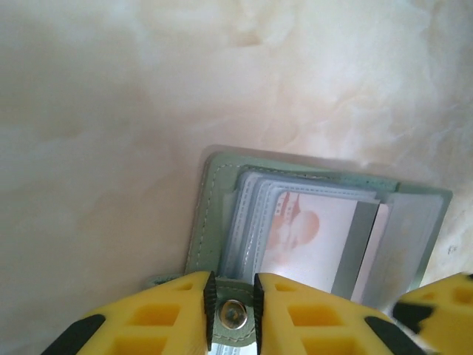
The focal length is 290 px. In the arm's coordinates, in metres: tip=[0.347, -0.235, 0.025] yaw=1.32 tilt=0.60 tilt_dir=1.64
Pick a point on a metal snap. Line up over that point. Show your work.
Metal snap: pixel (232, 314)
Going straight down, the gripper lands at: (228, 280)
Gap right in the picture ≈ 0.000 m
Gap up in the picture ≈ -0.012 m
Picture right, in the arm's axes = (cos(yaw), sin(yaw)) = (cos(1.32), sin(1.32)) = (0.248, 0.969)
Picture up, in the arm's axes = (-sin(yaw), cos(yaw)) = (-0.969, 0.248)
Move = gap right · picture right + gap up · picture up = 0.000 · (0.248, 0.969) + (-0.012) · (-0.969, 0.248) = (0.012, -0.003) m
New position = tip + move = (0.347, -0.235) + (0.012, -0.003) = (0.359, -0.238) m
Distance to move = √(0.012² + (-0.003)²) = 0.012 m
Lined up before moving (within 0.02 m)? 0.012 < 0.02, so yes
